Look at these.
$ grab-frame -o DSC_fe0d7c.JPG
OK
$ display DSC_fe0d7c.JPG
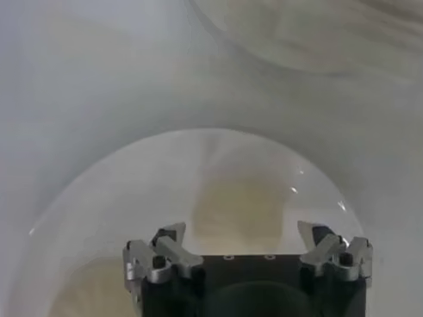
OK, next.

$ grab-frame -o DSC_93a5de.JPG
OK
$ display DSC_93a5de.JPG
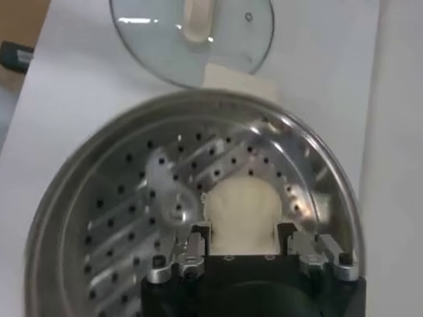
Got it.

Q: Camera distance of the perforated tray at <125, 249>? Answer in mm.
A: 292 millimeters
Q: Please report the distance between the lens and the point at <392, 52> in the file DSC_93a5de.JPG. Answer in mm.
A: 558 millimeters
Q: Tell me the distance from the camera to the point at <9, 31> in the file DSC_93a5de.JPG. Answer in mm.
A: 1141 millimeters
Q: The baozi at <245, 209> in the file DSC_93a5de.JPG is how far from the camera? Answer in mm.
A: 227 millimeters
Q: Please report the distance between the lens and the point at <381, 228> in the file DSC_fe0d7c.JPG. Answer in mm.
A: 282 millimeters
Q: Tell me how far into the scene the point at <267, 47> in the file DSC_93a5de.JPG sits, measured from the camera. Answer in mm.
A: 516 millimeters
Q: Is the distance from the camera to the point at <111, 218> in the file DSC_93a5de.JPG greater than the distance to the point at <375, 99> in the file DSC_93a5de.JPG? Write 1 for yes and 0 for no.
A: 0
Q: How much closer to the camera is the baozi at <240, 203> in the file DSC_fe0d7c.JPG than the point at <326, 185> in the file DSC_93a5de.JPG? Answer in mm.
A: 42 millimeters
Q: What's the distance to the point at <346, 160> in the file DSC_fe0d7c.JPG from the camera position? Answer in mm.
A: 276 millimeters
